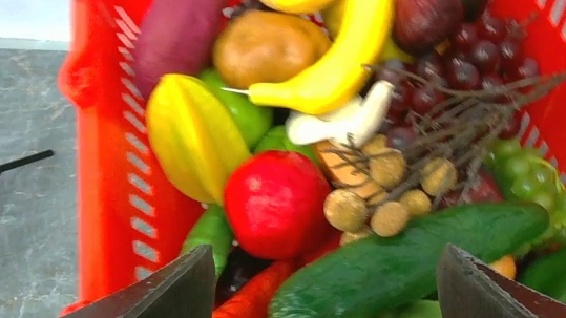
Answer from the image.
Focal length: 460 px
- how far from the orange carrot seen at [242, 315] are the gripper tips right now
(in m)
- About 0.116 m.
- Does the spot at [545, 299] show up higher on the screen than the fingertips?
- No.
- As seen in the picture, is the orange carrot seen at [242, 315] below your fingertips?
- Yes.
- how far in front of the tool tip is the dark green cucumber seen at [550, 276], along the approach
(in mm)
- Around 61 mm to go.
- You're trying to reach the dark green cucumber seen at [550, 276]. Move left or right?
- Right for the dark green cucumber seen at [550, 276].
